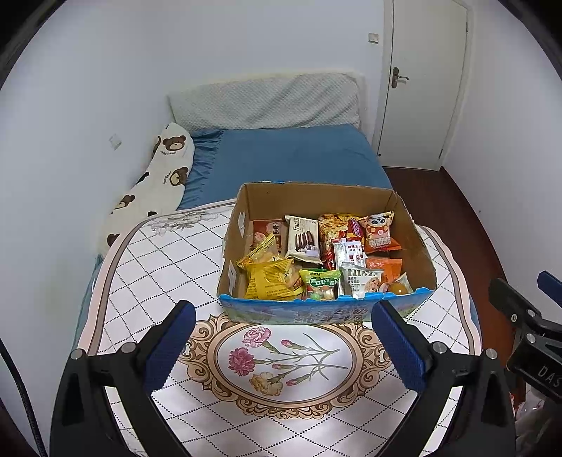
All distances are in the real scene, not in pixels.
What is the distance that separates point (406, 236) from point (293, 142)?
1.056 m

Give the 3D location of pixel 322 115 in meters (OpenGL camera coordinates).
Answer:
(0.286, 0.862, -1.323)

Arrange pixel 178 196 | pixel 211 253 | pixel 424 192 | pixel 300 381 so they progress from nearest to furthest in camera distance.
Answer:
pixel 300 381
pixel 211 253
pixel 178 196
pixel 424 192

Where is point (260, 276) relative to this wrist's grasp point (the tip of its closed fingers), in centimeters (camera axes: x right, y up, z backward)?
(-3.1, -1.9, -18.3)

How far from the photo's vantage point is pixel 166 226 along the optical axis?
1.491 ft

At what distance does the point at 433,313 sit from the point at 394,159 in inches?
70.50

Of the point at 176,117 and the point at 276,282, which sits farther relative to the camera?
the point at 176,117

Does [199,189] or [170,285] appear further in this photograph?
[199,189]

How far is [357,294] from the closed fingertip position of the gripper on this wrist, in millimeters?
224

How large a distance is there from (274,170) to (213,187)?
0.322 metres

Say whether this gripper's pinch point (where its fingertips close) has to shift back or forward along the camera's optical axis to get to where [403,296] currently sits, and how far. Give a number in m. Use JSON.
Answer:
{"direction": "forward", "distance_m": 0.123}

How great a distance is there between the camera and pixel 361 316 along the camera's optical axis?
0.308 meters

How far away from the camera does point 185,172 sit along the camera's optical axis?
1.082m

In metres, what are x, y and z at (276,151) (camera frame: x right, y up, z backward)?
(-0.029, 0.507, -1.182)

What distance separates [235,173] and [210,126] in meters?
0.574

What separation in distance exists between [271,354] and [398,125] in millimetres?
1852

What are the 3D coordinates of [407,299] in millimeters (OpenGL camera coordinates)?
(180, -86, -263)

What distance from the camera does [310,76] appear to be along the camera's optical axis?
1.102 m

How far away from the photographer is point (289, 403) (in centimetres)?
26.0

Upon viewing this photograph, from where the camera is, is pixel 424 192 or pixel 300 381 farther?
pixel 424 192

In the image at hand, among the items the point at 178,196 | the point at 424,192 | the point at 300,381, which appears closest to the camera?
the point at 300,381

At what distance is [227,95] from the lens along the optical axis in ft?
3.856

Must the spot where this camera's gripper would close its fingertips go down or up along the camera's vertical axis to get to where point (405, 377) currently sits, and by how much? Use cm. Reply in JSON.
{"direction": "down", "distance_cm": 2.2}

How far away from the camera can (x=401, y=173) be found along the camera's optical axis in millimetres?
1766

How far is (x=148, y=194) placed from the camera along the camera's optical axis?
3.085ft

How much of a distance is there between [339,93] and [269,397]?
1.589 m

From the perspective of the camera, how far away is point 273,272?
32.4 cm
